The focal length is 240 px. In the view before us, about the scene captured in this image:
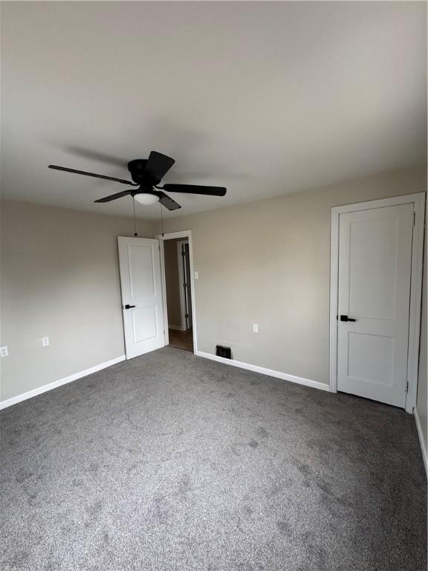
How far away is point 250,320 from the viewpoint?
344 centimetres

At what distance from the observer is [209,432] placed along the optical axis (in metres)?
2.25

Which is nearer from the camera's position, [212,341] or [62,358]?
[62,358]

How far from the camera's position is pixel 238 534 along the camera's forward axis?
4.58 feet

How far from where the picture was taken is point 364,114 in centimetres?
141

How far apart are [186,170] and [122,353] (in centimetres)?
312

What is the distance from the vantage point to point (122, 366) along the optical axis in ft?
12.4

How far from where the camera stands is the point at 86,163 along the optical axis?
1.92 metres

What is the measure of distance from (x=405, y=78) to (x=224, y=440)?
268 centimetres

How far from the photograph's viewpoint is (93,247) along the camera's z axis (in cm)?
359

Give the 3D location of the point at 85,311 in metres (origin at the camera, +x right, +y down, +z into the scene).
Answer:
(-1.89, 0.39, 3.55)

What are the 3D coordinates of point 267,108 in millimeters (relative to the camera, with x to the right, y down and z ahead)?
(294, -976, 1333)

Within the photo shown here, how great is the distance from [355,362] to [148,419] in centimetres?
230

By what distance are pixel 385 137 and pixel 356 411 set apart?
2.46m

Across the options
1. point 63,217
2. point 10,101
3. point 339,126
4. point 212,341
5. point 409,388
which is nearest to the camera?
point 10,101

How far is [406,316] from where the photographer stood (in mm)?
2332

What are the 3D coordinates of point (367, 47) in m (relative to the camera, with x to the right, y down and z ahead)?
(0.62, -0.96, 0.97)

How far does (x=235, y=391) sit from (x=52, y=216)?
324 cm

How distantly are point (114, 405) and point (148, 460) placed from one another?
3.22 feet

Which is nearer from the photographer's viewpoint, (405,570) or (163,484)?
(405,570)

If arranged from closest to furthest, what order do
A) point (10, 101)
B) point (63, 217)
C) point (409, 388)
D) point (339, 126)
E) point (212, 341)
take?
point (10, 101) < point (339, 126) < point (409, 388) < point (63, 217) < point (212, 341)

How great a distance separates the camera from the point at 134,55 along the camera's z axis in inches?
38.1

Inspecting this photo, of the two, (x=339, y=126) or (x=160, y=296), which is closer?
(x=339, y=126)
